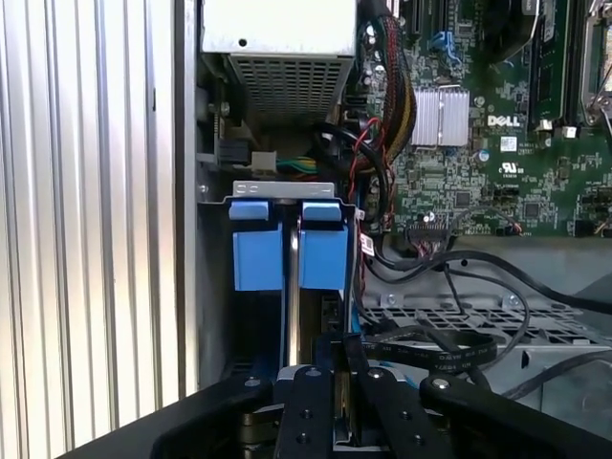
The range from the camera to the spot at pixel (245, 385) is 10.0 centimetres.
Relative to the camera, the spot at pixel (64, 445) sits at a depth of 32.4 centimetres.
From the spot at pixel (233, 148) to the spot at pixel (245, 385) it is 11.4 centimetres.
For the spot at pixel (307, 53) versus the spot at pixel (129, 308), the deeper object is the spot at pixel (129, 308).
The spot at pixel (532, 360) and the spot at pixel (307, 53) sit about 22.2 centimetres from each other.
